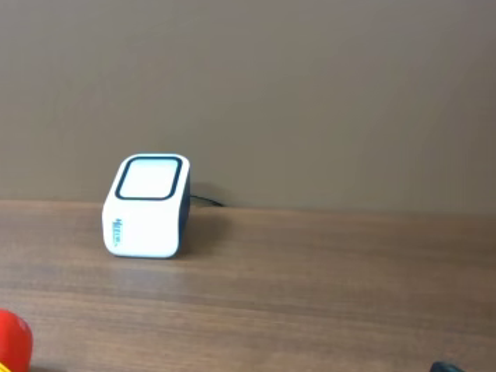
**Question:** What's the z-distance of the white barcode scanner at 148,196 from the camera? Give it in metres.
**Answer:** 0.524 metres

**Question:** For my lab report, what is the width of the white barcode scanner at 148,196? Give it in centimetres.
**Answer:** 9.6 centimetres

